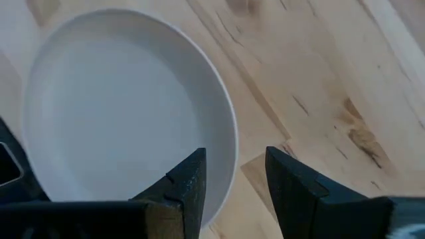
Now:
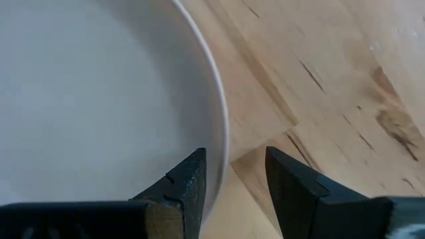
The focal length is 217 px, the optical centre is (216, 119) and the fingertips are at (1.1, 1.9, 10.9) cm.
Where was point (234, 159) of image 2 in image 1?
[243, 164]
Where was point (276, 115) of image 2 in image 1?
[274, 131]
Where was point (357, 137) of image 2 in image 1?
[335, 149]
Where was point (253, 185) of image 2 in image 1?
[257, 184]
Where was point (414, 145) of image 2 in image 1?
[377, 156]
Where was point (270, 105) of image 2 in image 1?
[269, 124]
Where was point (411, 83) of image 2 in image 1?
[371, 110]
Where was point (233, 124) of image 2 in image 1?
[242, 136]
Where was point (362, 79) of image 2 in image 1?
[336, 107]
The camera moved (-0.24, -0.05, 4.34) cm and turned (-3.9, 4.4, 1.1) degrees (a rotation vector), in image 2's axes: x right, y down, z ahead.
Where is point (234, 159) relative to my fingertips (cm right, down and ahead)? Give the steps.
In image 1: (243, 164)
Lens distortion: small
With the camera's turn undone = (243, 164) rotated by (3.9, -4.4, -1.1) degrees = (227, 148)
Disparity in y = 148 − 159 = -11 px
Pixels from centre = 148 − 119 = 29 px
Depth = (focal length × move down − pixels from centre × move ahead) / disparity = (217 × (-0.05) − 29 × 4.34) / (-11) = (-10.85 − 125.86) / (-11) = -136.71 / (-11) = 12.4 cm
Right of the camera = (x − centre x) × depth / focal length = (234 − 216) × 12.4 / 217 = 1.0 cm
Down from the camera = (y − centre y) × depth / focal length = (159 − 119) × 12.4 / 217 = 2.3 cm
Offset = (right, down, depth) − fingertips = (1.0, 2.3, 12.4) − (1.1, 1.9, 10.9) = (-0.1, 0.4, 1.5) cm
Between the fingers? maybe
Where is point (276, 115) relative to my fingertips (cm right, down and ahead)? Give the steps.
In image 1: (274, 131)
Lens distortion: small
With the camera's turn undone = (274, 131) rotated by (3.9, -4.4, -1.1) degrees = (256, 115)
Disparity in x = 256 − 276 = -20 px
Pixels from centre = 256 − 216 = 40 px
Depth = (focal length × move right − pixels from centre × move ahead) / disparity = (217 × (-0.24) − 40 × 4.34) / (-20) = (-52.08 − 173.6) / (-20) = -225.68 / (-20) = 11.3 cm
Right of the camera = (x − centre x) × depth / focal length = (276 − 216) × 11.3 / 217 = 3.1 cm
Down from the camera = (y − centre y) × depth / focal length = (115 − 119) × 11.3 / 217 = -0.2 cm
Offset = (right, down, depth) − fingertips = (3.1, -0.2, 11.3) − (1.1, 1.9, 10.9) = (2.0, -2.1, 0.4) cm
Between the fingers? no
